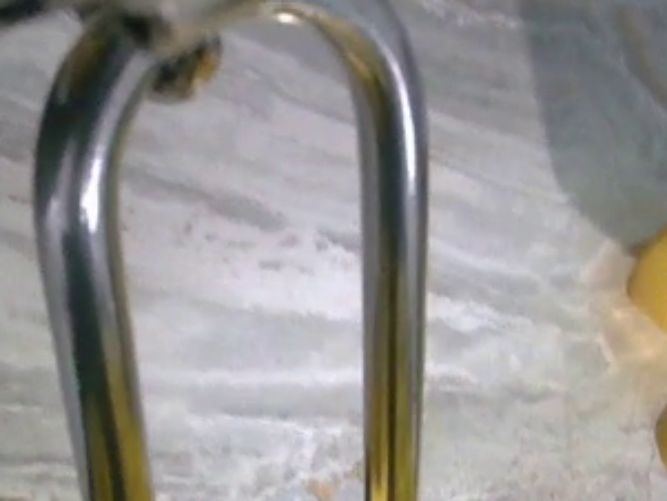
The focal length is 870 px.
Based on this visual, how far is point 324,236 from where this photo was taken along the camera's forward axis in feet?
0.392

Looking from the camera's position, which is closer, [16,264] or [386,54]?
[386,54]

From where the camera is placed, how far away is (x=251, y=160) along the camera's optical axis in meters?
0.111

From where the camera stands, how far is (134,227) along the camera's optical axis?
0.336 ft

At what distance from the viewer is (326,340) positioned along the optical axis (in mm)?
121

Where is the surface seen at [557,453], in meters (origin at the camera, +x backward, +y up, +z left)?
(-0.154, -0.036, -0.039)

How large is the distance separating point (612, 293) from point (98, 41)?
13.1 cm

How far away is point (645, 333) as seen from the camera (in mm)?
166

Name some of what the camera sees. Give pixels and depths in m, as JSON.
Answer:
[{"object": "silver shackle", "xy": [393, 493], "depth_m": 0.063}]

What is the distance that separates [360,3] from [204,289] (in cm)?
6.6

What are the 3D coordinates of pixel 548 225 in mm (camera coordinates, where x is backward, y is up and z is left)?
(-146, 4, -35)

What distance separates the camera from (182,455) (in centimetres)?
10.9

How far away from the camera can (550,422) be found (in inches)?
5.99

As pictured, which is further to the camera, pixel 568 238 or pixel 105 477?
pixel 568 238

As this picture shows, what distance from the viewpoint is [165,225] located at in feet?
0.344

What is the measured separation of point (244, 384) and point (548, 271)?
0.060m

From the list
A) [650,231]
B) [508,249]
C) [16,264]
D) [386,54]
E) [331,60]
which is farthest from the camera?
[650,231]
